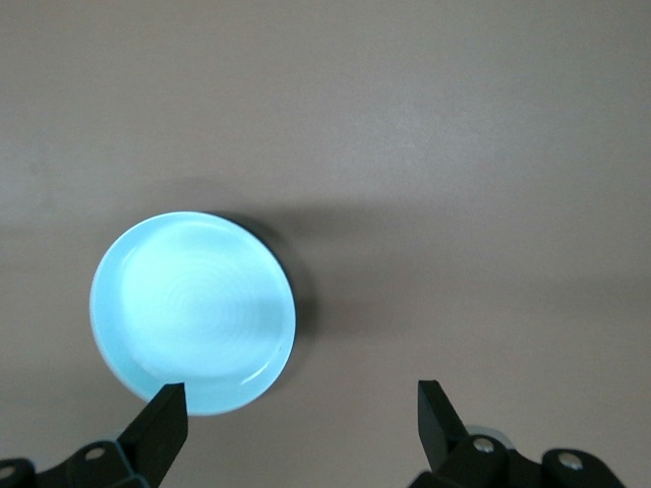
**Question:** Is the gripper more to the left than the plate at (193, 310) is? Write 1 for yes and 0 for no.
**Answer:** 0

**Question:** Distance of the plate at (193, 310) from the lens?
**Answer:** 368 millimetres

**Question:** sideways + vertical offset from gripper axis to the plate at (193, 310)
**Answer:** left by 113 millimetres, down by 25 millimetres

